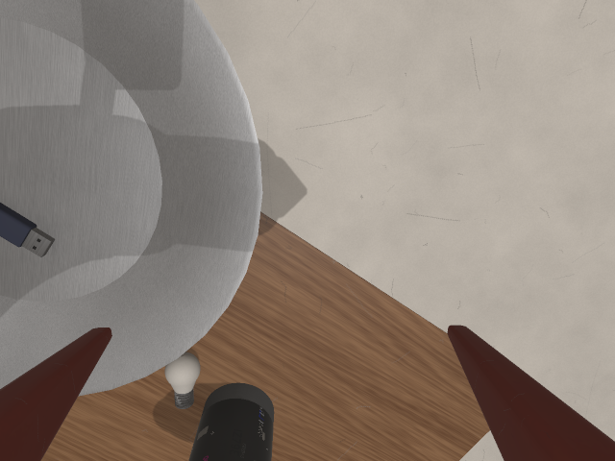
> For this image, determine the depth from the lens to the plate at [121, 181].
The plate at [121, 181] has a depth from the camera of 0.229 m.
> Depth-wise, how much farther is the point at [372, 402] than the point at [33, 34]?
The point at [372, 402] is more remote from the camera than the point at [33, 34] by 0.081 m.
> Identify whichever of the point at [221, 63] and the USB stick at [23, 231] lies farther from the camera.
Out of the point at [221, 63] and the USB stick at [23, 231], the one further from the camera is the USB stick at [23, 231].
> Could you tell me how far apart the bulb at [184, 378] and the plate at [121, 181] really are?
The vector from the bulb at [184, 378] to the plate at [121, 181] has a length of 0.121 m.
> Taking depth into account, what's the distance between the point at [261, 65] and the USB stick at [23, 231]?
The distance separating the point at [261, 65] and the USB stick at [23, 231] is roughly 0.157 m.
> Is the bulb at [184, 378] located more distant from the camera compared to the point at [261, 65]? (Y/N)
Y
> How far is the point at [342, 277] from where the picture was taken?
Relative to the camera, the point at [342, 277] sits at a depth of 0.256 m.
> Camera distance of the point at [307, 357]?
Relative to the camera, the point at [307, 357] sits at a depth of 0.273 m.
